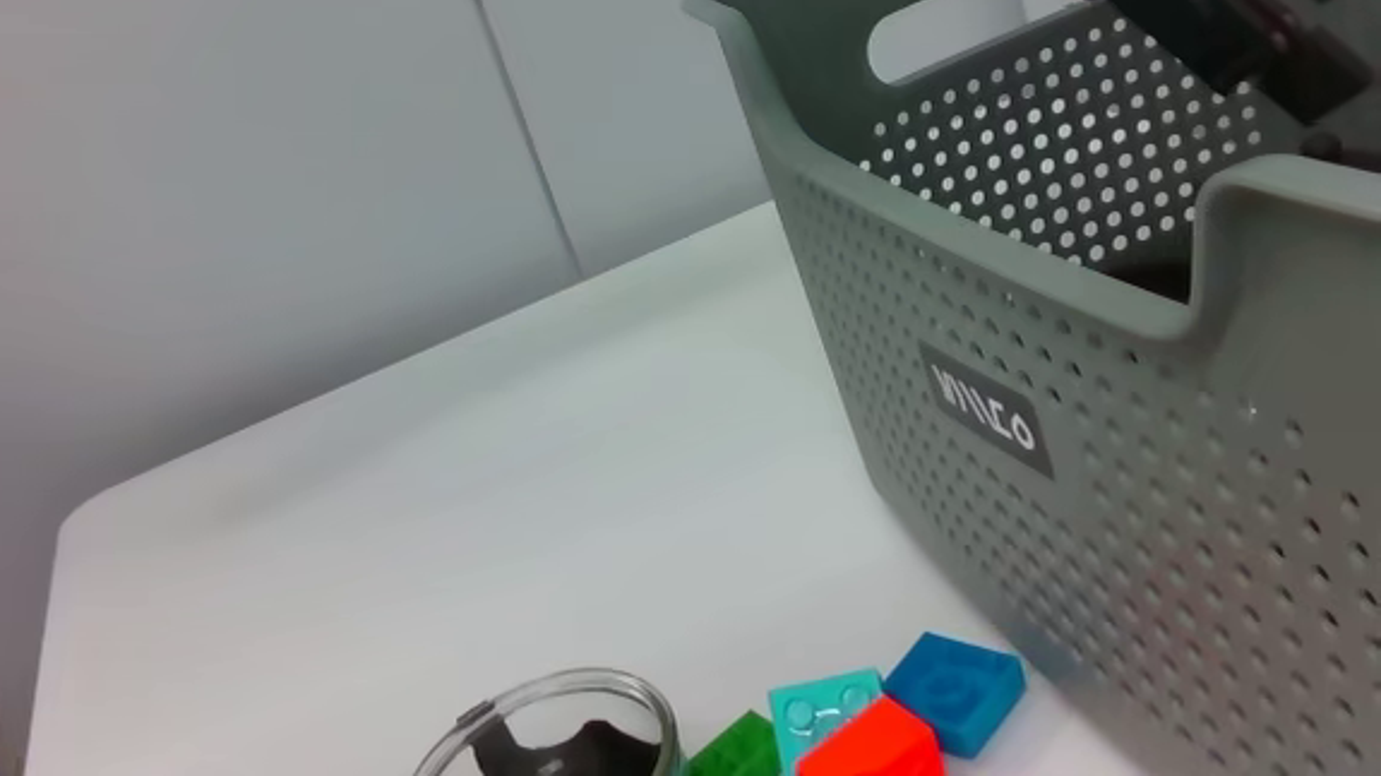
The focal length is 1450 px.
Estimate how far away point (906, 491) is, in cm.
47.0
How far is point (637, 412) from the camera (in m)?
0.661
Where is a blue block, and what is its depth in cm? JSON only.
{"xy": [957, 685], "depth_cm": 41.1}
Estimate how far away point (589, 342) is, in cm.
75.0
